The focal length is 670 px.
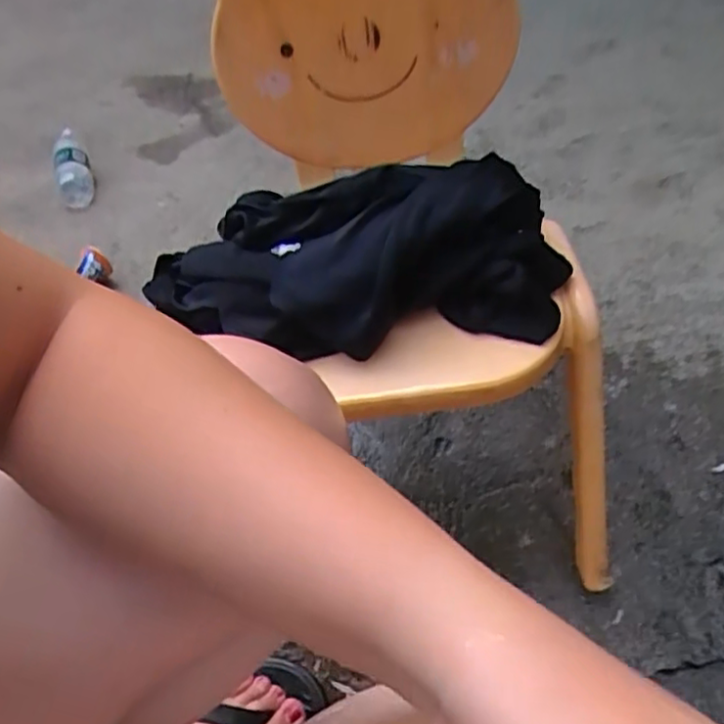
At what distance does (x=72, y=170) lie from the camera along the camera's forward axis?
1115mm

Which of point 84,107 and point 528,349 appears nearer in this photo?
point 528,349

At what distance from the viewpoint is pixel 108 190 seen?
45.08 inches

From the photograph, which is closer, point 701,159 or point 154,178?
point 701,159

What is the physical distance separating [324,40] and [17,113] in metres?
1.052

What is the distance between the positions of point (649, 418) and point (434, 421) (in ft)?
0.831

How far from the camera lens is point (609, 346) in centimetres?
86.0

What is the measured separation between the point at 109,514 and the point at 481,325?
349mm

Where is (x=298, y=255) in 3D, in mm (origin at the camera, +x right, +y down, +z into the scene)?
(-51, -86, 539)

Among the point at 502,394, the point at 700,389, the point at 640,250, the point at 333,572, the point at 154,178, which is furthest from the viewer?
the point at 154,178

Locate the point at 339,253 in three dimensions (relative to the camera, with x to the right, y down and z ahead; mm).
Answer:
(-17, -82, 506)

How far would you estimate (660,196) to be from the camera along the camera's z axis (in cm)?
100.4

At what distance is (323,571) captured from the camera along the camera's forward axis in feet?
0.692

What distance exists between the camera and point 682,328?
84.4 cm

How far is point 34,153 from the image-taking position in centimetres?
138.9

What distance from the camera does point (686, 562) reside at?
2.286ft

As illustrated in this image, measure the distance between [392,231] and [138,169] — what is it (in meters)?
0.864

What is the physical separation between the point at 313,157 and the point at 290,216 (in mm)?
111

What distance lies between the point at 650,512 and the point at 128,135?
1099mm

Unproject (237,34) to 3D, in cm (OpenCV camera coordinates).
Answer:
(-10.8, -28.4, 57.8)

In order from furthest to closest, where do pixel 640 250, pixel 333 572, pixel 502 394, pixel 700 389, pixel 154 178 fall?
1. pixel 154 178
2. pixel 640 250
3. pixel 700 389
4. pixel 502 394
5. pixel 333 572

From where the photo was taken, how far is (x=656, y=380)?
814 millimetres

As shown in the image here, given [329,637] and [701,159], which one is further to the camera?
[701,159]
